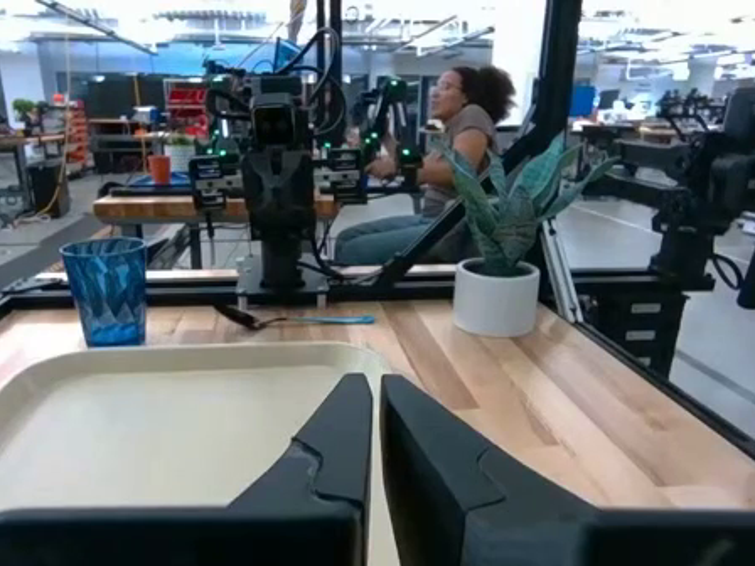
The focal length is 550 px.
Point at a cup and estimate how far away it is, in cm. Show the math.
Location: (103, 261)
Opposite edges: (72, 293), (143, 291)
Size in the image = sqrt((143 - 72)**2 + (293 - 291)**2) = 71 px
True size ~ 7.1 cm
Distance from the camera = focal length * true size / size in the image = 550 * 7.1 / 71 = 55.0 cm
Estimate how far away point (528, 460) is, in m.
0.415
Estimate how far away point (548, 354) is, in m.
0.595
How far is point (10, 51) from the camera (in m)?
4.781
